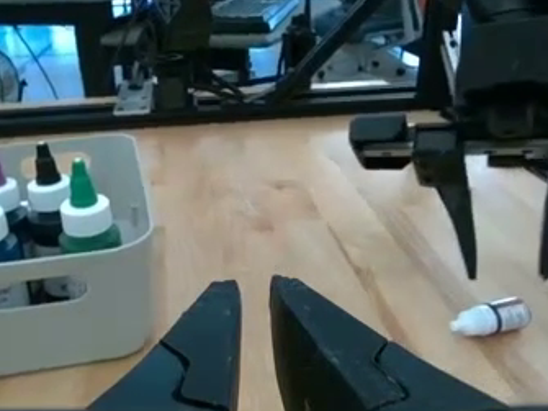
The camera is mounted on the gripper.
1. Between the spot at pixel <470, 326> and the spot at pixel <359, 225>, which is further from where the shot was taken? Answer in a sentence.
Comparing the spot at pixel <359, 225> with the spot at pixel <470, 326>, the object at greater depth is the spot at pixel <359, 225>.
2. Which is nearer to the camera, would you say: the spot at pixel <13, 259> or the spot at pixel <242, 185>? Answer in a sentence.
Of the spot at pixel <13, 259> and the spot at pixel <242, 185>, the one in front from the camera's view is the spot at pixel <13, 259>.
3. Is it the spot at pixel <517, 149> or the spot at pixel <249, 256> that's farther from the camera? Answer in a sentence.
For the spot at pixel <517, 149> versus the spot at pixel <249, 256>, the deeper object is the spot at pixel <249, 256>.
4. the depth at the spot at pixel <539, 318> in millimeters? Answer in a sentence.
The distance from the camera to the spot at pixel <539, 318> is 363 millimetres.
